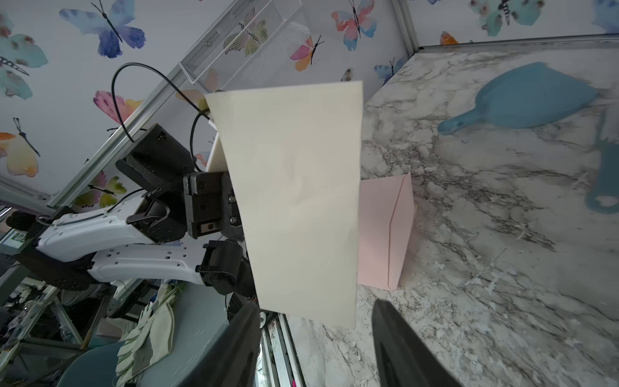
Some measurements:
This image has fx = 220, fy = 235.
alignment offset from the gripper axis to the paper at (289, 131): Left 13 mm and up 64 mm.
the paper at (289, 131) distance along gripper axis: 53 mm.
